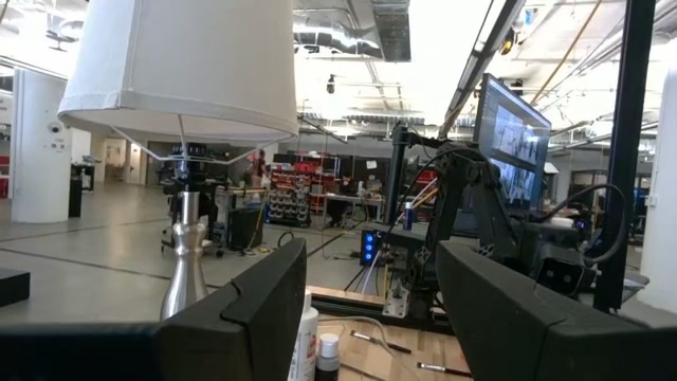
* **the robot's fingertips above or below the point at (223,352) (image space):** above
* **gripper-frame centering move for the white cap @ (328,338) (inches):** left 1.2; down 12.2
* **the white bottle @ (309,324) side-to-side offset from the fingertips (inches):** left 2.2
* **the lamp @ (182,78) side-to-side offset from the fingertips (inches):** left 6.6
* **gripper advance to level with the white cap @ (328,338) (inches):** 11.8
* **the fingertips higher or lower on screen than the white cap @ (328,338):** higher
